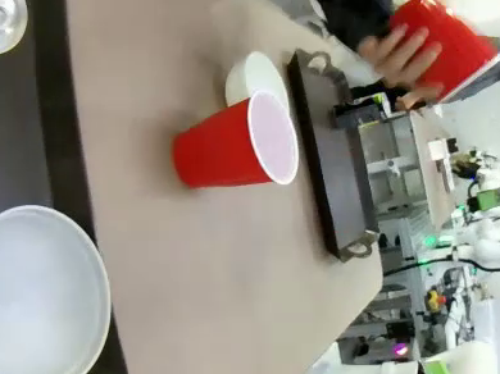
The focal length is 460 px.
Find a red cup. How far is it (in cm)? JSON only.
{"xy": [244, 145], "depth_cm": 42.0}
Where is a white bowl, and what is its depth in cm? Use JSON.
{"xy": [31, 286], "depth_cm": 29.9}
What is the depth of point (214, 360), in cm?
49.4
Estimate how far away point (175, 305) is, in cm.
45.5
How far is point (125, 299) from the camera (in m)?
0.394
